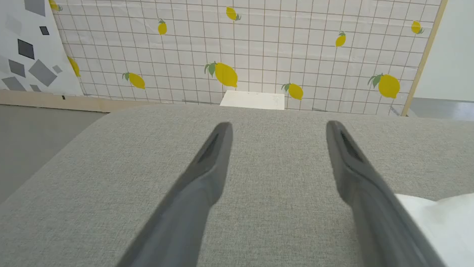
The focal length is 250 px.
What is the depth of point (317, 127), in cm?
35.5
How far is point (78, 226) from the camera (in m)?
0.212
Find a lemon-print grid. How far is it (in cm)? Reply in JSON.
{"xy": [115, 43], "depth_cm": 84.8}
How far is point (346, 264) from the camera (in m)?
0.188
